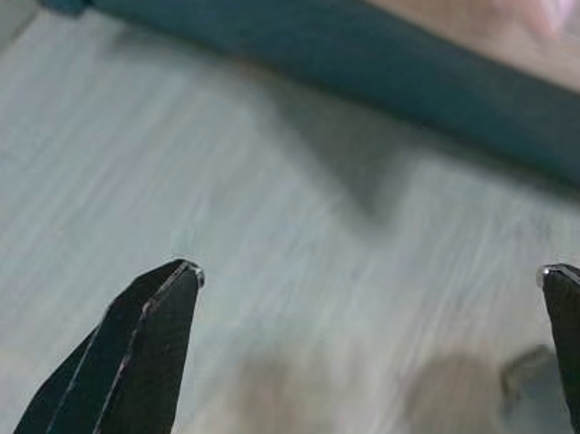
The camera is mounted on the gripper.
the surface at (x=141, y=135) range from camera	74.3 centimetres.
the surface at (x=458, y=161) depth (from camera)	62.2 centimetres.
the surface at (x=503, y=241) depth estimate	57.9 centimetres.
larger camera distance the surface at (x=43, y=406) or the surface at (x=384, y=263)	The surface at (x=384, y=263).
